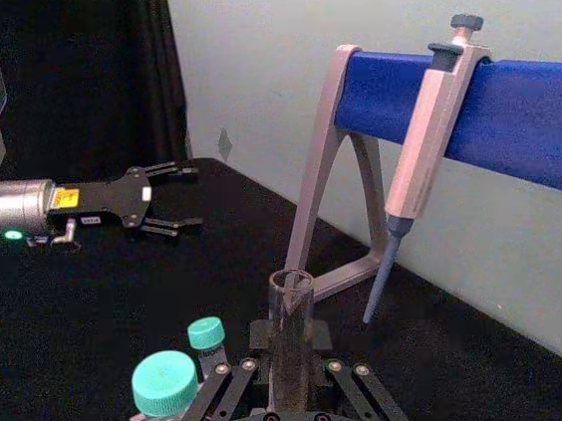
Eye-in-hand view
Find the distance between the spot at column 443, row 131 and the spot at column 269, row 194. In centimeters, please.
48.4 centimeters
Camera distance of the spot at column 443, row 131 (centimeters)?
26.0 centimeters
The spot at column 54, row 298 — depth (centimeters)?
45.6 centimeters
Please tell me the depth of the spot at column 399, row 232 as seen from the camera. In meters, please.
0.289 meters
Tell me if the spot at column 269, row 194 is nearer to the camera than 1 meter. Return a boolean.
True
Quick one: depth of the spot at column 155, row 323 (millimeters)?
418 millimeters
